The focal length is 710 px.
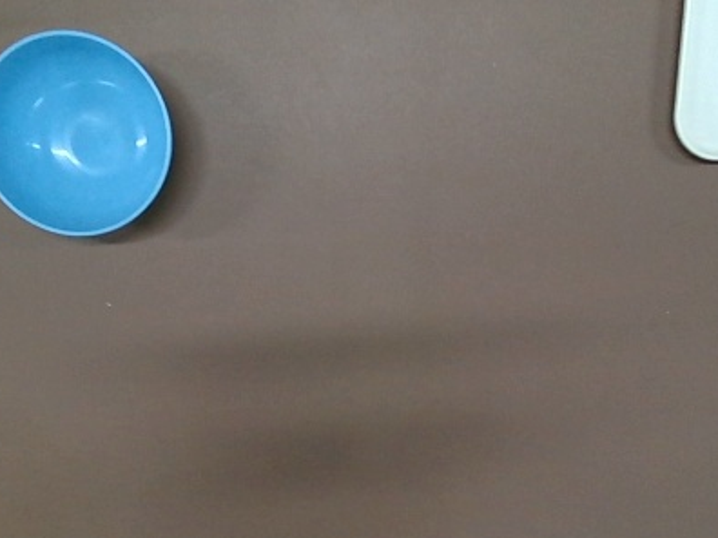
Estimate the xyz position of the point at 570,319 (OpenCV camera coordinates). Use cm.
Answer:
(16.7, 4.1, 55.4)

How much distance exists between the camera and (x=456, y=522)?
1.882 feet

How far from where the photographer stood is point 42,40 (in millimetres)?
480

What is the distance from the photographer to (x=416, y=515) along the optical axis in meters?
0.572

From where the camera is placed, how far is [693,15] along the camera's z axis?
0.527 metres

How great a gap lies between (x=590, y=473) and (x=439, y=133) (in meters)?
0.303

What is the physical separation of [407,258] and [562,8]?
21.2cm

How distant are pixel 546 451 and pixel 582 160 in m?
0.234

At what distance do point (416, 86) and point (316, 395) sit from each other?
25.0 cm

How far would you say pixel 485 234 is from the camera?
1.791 feet

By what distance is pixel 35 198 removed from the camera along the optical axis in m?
0.507

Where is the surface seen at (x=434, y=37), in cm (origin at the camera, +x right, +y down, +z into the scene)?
(5.5, -16.7, 52.9)

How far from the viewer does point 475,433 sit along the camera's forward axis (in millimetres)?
564

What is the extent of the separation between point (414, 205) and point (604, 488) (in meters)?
0.284

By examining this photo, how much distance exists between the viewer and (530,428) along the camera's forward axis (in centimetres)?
56.4

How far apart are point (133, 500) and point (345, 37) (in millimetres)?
405

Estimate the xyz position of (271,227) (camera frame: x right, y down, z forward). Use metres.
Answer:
(-0.067, -0.031, 0.544)

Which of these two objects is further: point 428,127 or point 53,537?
point 53,537

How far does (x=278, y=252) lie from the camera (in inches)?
21.52
